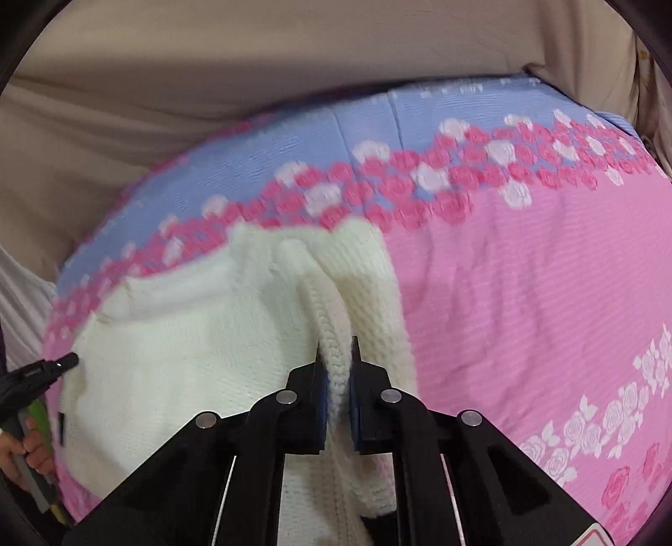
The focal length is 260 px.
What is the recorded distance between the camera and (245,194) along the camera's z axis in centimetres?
28.1

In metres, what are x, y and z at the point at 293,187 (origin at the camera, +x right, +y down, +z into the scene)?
(-0.047, -0.102, 0.262)

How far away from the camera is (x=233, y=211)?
10.80 inches

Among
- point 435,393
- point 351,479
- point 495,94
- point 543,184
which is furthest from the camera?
point 495,94

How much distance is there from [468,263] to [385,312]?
0.087 metres

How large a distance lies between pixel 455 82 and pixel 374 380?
1.410ft

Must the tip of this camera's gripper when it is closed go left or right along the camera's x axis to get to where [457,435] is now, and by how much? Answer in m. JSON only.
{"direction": "right", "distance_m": 0.035}

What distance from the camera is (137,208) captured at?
38.0 centimetres

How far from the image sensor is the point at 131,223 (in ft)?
1.186

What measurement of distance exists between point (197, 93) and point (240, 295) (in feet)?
1.171

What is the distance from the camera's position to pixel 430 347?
0.528 ft

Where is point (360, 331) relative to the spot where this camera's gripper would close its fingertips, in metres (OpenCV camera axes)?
(0.011, -0.011, 0.006)

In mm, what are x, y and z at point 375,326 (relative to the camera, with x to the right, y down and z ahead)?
(20, 23, 135)

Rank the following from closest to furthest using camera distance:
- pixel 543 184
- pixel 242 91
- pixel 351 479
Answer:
pixel 351 479, pixel 543 184, pixel 242 91

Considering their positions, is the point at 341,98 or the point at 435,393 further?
the point at 341,98

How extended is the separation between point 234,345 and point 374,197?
17.5 centimetres

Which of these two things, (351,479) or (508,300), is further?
(508,300)

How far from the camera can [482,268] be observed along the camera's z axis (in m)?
0.173

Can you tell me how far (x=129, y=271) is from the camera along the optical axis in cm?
30.0

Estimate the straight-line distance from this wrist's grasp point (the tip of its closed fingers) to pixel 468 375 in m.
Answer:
0.088

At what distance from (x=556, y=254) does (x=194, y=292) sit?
0.328 meters

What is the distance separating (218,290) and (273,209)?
0.100 meters

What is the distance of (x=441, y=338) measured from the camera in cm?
16.1

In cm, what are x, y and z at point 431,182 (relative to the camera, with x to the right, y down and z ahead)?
(8.6, -9.3, 21.8)

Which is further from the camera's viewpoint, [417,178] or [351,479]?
[417,178]

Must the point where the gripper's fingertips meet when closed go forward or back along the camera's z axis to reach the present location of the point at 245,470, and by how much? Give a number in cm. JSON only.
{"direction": "back", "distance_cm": 8.1}

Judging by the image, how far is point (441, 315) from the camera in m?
0.168
